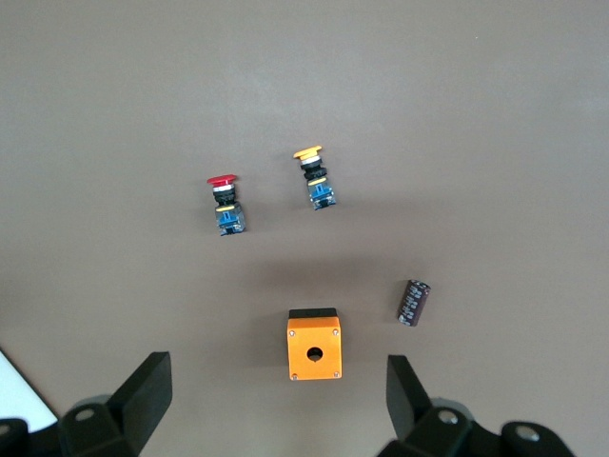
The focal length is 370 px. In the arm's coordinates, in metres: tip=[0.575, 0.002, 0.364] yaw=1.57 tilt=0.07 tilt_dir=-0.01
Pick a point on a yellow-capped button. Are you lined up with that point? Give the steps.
Yellow-capped button: at (316, 178)
Going straight down, the gripper lands at: (296, 225)
Error right in the picture ≈ 0.027 m
Error up in the picture ≈ 0.066 m
Picture right, in the arm's axes = (cos(yaw), sin(yaw)) = (cos(1.57), sin(1.57)) = (0.001, 1.000)
Picture up, in the arm's axes = (-sin(yaw), cos(yaw)) = (-1.000, 0.001)
Move = error right * picture right + error up * picture up = 0.027 * (0.001, 1.000) + 0.066 * (-1.000, 0.001) = (-0.066, 0.027) m
Target = tip + move = (0.575, 0.002) + (-0.066, 0.027) = (0.509, 0.029) m
Distance to move = sqrt((-0.066)^2 + 0.027^2) = 0.071 m
Lined up (within 0.02 m)? 0.071 >= 0.02, so no
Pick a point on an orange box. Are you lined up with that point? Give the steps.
Orange box: at (312, 348)
Going straight down, the gripper lands at: (296, 225)
Error right in the picture ≈ 0.020 m
Error up in the picture ≈ -0.171 m
Picture right, in the arm's axes = (cos(yaw), sin(yaw)) = (cos(1.57), sin(1.57)) = (0.001, 1.000)
Picture up, in the arm's axes = (-sin(yaw), cos(yaw)) = (-1.000, 0.001)
Move = error right * picture right + error up * picture up = 0.020 * (0.001, 1.000) + (-0.171) * (-1.000, 0.001) = (0.171, 0.020) m
Target = tip + move = (0.575, 0.002) + (0.171, 0.020) = (0.746, 0.022) m
Distance to move = sqrt(0.171^2 + 0.020^2) = 0.172 m
Lined up (within 0.02 m)? 0.172 >= 0.02, so no
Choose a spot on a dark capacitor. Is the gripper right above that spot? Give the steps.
Dark capacitor: at (414, 302)
Going straight down, the gripper lands at: (296, 225)
Error right in the picture ≈ 0.166 m
Error up in the picture ≈ -0.111 m
Picture right, in the arm's axes = (cos(yaw), sin(yaw)) = (cos(1.57), sin(1.57)) = (0.001, 1.000)
Picture up, in the arm's axes = (-sin(yaw), cos(yaw)) = (-1.000, 0.001)
Move = error right * picture right + error up * picture up = 0.166 * (0.001, 1.000) + (-0.111) * (-1.000, 0.001) = (0.111, 0.166) m
Target = tip + move = (0.575, 0.002) + (0.111, 0.166) = (0.686, 0.168) m
Distance to move = sqrt(0.111^2 + 0.166^2) = 0.200 m
Lined up (within 0.02 m)? 0.200 >= 0.02, so no
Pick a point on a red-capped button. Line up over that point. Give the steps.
Red-capped button: at (225, 205)
Going straight down, the gripper lands at: (296, 225)
Error right in the picture ≈ -0.093 m
Error up in the picture ≈ 0.033 m
Picture right, in the arm's axes = (cos(yaw), sin(yaw)) = (cos(1.57), sin(1.57)) = (0.001, 1.000)
Picture up, in the arm's axes = (-sin(yaw), cos(yaw)) = (-1.000, 0.001)
Move = error right * picture right + error up * picture up = -0.093 * (0.001, 1.000) + 0.033 * (-1.000, 0.001) = (-0.033, -0.093) m
Target = tip + move = (0.575, 0.002) + (-0.033, -0.093) = (0.542, -0.091) m
Distance to move = sqrt((-0.033)^2 + (-0.093)^2) = 0.099 m
Lined up before the move (within 0.02 m)? 0.099 >= 0.02, so no
